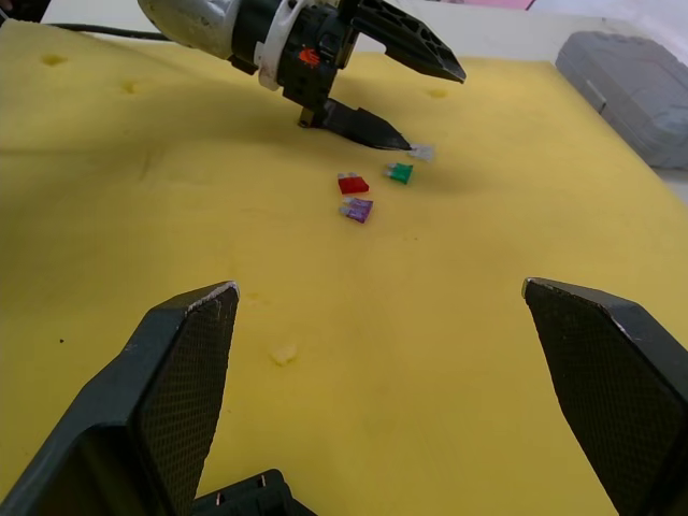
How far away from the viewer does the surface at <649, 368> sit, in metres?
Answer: The distance between the lens and the surface at <649, 368> is 0.06 metres.
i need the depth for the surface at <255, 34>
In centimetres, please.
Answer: The depth of the surface at <255, 34> is 27 centimetres.
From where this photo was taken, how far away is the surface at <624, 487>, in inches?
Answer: Looking through the camera, the surface at <624, 487> is about 3 inches away.
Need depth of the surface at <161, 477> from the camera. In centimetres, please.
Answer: In camera coordinates, the surface at <161, 477> has a depth of 6 centimetres.
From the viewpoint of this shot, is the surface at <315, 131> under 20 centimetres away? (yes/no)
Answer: No.
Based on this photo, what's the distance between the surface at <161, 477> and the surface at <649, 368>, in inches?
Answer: The Euclidean distance from the surface at <161, 477> to the surface at <649, 368> measures 3 inches.
